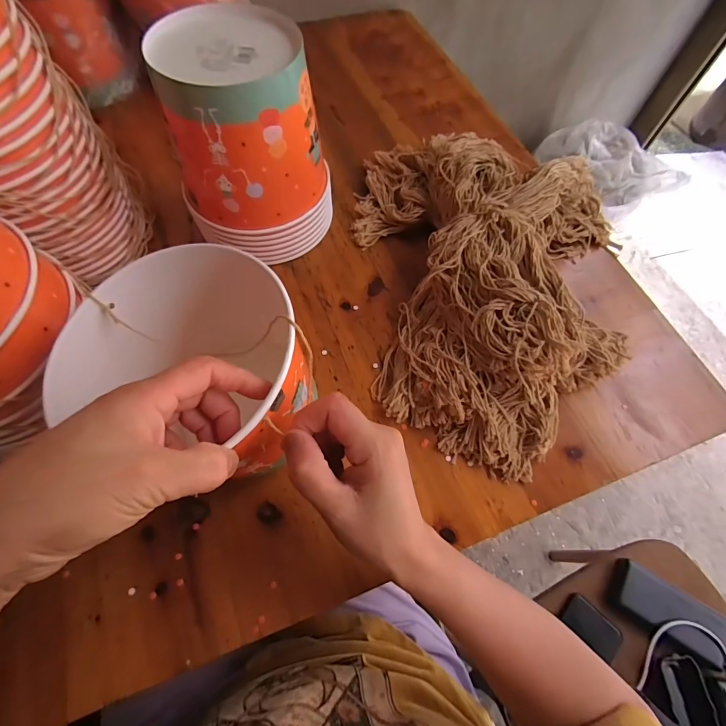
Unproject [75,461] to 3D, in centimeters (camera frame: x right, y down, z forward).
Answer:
(-11.5, 3.9, 15.4)

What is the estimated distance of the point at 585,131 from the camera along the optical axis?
975mm

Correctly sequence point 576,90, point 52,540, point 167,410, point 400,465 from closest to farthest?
point 52,540 < point 167,410 < point 400,465 < point 576,90

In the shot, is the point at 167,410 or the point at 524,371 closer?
the point at 167,410

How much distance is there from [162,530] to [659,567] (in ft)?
2.315

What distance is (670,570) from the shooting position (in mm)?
591

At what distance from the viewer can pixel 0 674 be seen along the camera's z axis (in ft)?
0.954

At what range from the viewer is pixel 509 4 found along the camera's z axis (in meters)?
0.795

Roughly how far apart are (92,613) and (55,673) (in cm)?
4.3

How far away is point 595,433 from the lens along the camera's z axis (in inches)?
14.79

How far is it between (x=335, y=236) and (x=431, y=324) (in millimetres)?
173

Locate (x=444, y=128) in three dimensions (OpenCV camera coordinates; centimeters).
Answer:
(12.1, -35.0, 57.0)

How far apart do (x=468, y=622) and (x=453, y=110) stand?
65.9 cm

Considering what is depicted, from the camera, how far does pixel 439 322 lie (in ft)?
1.290

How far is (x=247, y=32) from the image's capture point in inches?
13.30

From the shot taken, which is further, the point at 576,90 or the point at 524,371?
the point at 576,90

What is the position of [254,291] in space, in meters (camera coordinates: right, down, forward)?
(-0.087, -0.057, 0.307)

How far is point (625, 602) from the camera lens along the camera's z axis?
557 millimetres

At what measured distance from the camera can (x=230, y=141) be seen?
0.328m

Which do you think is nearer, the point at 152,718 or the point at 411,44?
the point at 152,718

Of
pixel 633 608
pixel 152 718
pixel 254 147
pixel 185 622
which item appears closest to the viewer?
pixel 185 622

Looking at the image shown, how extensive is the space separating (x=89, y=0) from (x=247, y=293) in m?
0.489

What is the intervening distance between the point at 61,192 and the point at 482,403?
435 mm
